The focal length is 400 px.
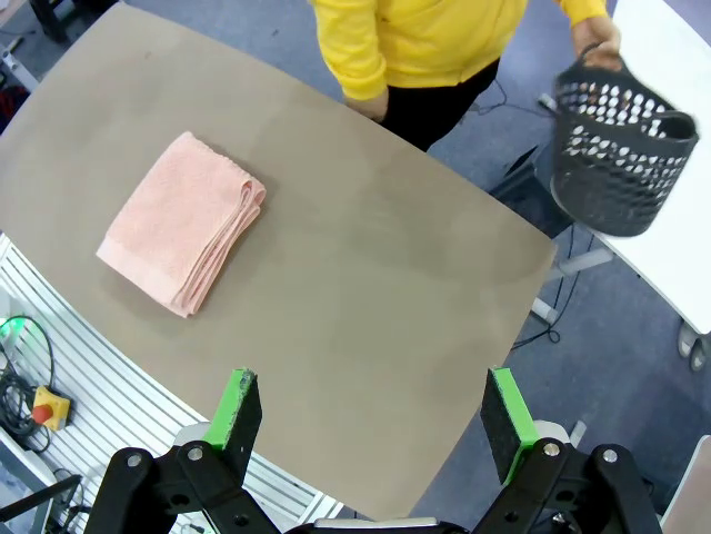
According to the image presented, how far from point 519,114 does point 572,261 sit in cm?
105.6

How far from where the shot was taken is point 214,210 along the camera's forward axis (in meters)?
0.604

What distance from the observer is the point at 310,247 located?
0.666 m

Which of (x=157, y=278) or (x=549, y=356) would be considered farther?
(x=549, y=356)

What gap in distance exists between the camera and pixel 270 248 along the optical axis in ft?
2.166

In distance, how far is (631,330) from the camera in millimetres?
1623

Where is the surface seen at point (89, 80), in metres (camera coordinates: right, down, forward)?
(-0.602, -0.434, 0.688)

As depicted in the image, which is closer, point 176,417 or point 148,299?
point 148,299

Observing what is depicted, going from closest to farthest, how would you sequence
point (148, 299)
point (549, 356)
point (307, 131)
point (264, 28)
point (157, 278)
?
point (157, 278), point (148, 299), point (307, 131), point (549, 356), point (264, 28)

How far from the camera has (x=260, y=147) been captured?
2.262 feet

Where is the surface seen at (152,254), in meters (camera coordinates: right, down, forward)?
(-0.322, -0.031, 0.579)

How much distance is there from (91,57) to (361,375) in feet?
3.028

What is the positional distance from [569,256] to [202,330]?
64.86 inches

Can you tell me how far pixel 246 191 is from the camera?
61.4 centimetres

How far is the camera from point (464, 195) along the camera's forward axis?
27.82 inches

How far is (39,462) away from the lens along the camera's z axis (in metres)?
0.652

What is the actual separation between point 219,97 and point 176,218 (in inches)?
10.90
